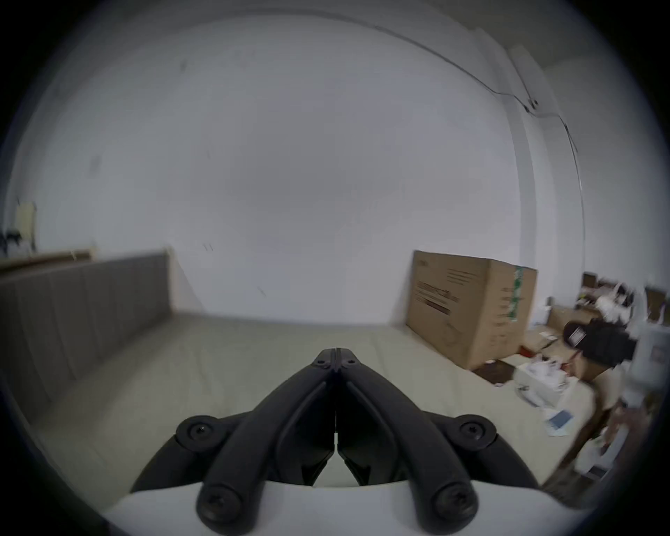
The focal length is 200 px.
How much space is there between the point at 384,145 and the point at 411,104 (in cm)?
51.7

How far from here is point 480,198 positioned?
4.223 ft

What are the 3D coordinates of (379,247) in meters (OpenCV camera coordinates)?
(0.267, -0.130, 1.184)

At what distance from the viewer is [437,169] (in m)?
1.190

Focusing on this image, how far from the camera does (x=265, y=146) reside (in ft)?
3.200

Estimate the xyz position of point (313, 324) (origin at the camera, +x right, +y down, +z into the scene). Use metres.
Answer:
(-0.126, 0.328, 1.141)

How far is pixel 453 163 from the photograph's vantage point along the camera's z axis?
1.208 m

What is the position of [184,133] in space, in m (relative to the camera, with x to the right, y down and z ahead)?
(-0.983, -0.884, 0.839)

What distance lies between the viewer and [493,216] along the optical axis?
1.334 meters

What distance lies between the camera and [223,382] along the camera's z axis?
0.510m

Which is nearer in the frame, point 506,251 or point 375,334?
point 375,334

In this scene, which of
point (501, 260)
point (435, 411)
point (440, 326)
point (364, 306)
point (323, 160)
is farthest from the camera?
point (501, 260)

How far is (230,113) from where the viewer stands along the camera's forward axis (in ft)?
2.917

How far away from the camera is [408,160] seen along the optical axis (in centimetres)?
114.6

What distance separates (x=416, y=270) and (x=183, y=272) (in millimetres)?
1455

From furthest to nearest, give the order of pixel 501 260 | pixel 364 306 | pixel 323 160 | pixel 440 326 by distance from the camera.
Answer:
pixel 501 260, pixel 364 306, pixel 323 160, pixel 440 326

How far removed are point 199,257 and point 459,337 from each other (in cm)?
143.9

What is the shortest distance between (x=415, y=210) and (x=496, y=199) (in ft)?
3.129

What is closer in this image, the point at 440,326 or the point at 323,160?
the point at 440,326

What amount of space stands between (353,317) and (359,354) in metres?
0.381

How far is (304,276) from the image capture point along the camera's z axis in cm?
111.6

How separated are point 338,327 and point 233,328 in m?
0.595

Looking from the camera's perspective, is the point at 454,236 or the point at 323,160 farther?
the point at 454,236
